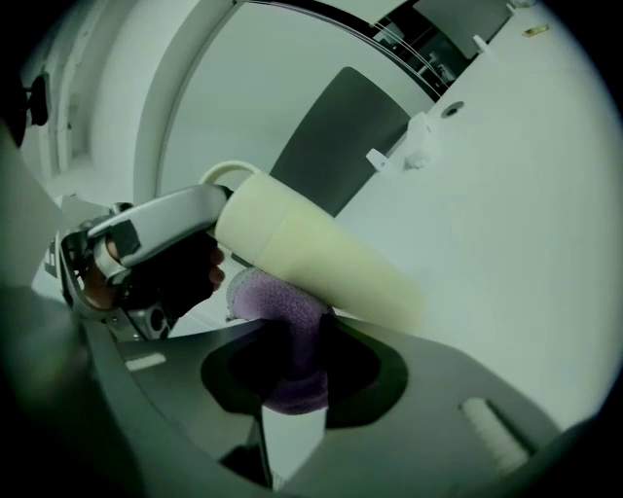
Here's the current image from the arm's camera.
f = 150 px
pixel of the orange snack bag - no orange snack bag in view
the purple cloth located at (277, 306) camera distance - 9 centimetres
the surface at (289, 175) z distance from camera - 41 centimetres
